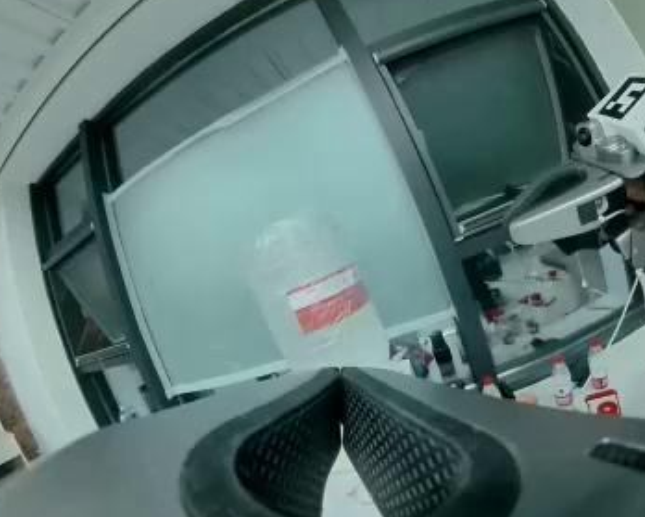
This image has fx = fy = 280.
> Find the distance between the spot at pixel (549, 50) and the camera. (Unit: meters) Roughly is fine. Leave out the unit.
0.86
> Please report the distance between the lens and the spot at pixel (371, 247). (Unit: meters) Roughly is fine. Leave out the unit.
1.17
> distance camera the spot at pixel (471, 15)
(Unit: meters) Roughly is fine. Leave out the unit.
0.84
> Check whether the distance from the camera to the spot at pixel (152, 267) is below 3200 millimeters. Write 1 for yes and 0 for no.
1
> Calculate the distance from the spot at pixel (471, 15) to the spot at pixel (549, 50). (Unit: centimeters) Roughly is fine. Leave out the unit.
43
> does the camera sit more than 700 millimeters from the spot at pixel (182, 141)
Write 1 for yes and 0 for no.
1
